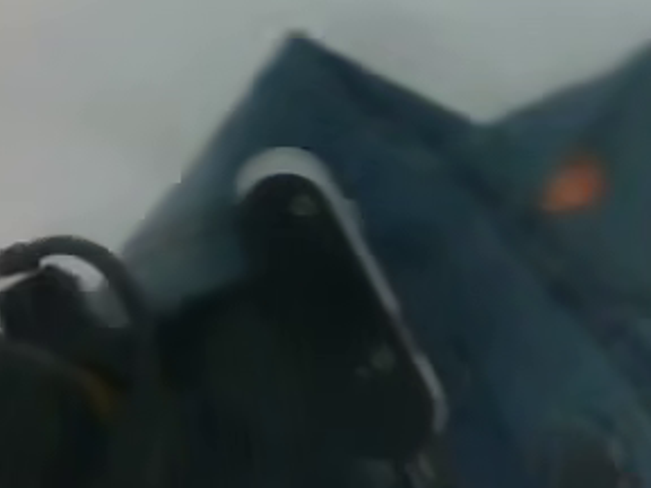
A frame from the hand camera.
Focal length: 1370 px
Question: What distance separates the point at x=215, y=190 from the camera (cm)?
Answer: Its depth is about 53.0 cm.

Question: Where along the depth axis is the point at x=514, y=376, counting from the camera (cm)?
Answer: 46.1 cm or so.

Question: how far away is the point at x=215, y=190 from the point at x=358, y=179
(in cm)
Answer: My estimate is 5.8 cm.

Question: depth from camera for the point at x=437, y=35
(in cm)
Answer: It's about 51.7 cm away.

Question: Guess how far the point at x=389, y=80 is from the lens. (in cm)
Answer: Maybe 51.9 cm.

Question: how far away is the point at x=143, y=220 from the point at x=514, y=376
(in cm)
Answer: Just about 16.4 cm.

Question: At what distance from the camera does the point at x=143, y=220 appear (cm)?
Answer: Roughly 54.0 cm.

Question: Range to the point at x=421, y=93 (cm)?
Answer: Around 51.4 cm.

